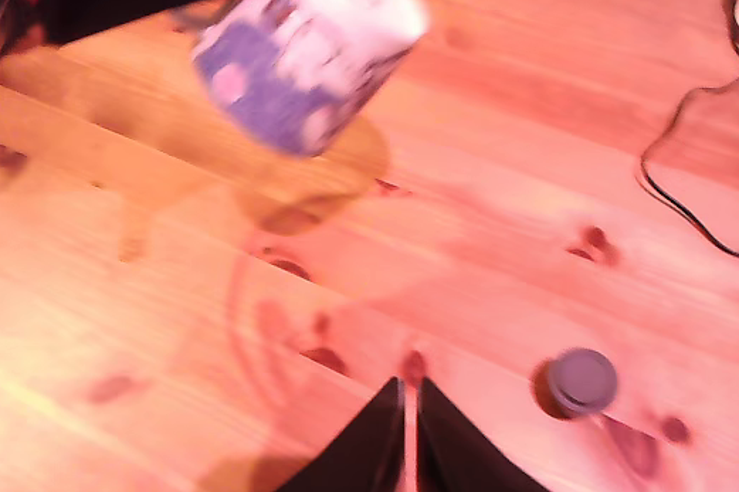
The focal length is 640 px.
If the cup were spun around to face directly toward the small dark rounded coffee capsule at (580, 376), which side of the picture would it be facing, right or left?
right
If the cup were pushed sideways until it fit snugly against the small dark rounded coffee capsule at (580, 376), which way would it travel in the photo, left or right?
right
